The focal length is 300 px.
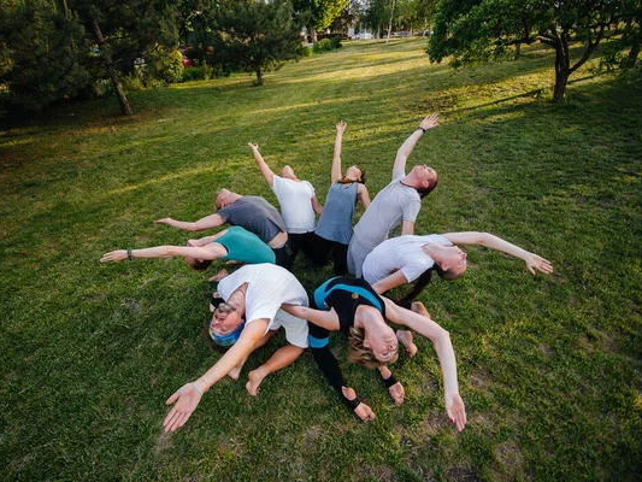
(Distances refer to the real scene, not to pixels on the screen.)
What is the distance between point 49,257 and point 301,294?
516 centimetres

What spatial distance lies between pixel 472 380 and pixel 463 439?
0.64m

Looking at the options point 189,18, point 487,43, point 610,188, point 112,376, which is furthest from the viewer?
point 189,18

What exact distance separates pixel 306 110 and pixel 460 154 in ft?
24.2

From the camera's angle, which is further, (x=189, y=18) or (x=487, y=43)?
(x=189, y=18)

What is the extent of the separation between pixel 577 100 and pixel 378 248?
11.5m

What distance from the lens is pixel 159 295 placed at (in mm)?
4319

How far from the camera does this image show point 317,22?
41.7m

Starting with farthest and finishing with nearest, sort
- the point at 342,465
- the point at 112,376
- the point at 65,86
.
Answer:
1. the point at 65,86
2. the point at 112,376
3. the point at 342,465

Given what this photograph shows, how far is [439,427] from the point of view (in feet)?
9.61

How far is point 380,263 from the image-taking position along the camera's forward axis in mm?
3385

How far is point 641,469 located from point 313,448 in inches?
108

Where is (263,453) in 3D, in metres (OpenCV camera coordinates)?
(-0.55, 1.98, 2.76)

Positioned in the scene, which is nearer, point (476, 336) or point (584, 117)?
point (476, 336)

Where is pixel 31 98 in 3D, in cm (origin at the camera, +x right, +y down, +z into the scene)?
(-758, -373, 745)

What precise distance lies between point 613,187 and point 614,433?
5.16 meters

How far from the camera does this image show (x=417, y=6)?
32956 millimetres

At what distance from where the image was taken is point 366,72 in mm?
19800

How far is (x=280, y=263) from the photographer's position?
13.7 feet

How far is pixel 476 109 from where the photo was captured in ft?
35.9

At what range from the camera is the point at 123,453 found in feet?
9.00

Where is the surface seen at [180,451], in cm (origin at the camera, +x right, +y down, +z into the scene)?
(-134, 199, 276)

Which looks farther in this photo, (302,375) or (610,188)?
(610,188)
